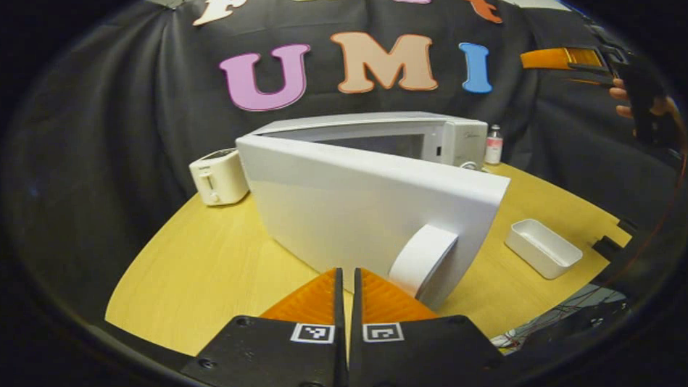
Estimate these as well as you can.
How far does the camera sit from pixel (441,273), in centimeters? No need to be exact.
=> 15
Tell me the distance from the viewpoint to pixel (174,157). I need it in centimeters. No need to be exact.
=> 70
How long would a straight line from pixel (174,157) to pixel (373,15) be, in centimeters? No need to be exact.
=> 93
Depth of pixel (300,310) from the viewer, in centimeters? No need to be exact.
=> 9
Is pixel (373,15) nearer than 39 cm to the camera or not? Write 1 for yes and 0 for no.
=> 0
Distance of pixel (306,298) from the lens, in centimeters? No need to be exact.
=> 10
